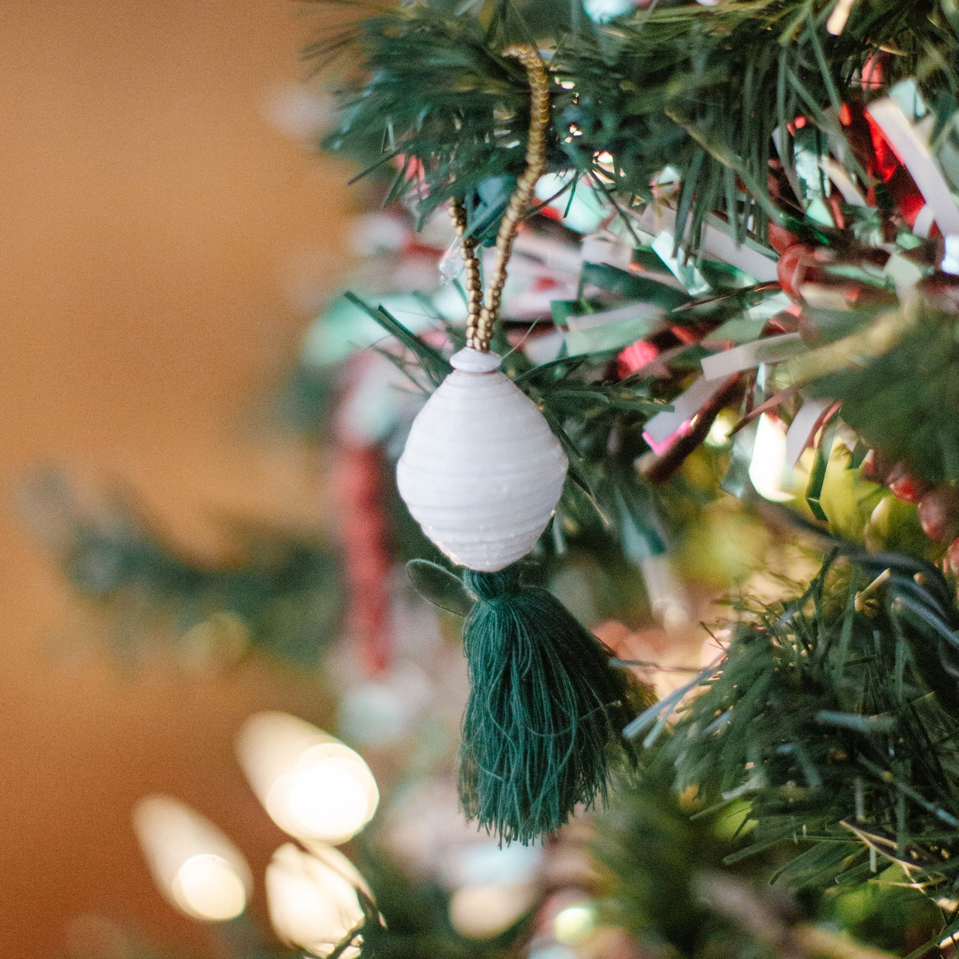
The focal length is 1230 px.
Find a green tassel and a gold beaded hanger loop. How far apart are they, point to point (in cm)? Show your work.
Green tassel: pixel (536, 712), depth ≈ 21.5 cm
Gold beaded hanger loop: pixel (515, 207), depth ≈ 19.6 cm
Difference across the image ≈ 8.4 cm
Depth difference = 21.5 - 19.6 = 1.9 cm
Straight-line distance = √(difference across the image² + depth difference²) = √(8.4² + 1.9²) = 8.6 cm
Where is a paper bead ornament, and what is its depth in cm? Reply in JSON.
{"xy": [488, 528], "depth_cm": 20.4}
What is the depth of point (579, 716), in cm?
21.7
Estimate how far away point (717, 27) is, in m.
0.186
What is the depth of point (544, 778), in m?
0.216
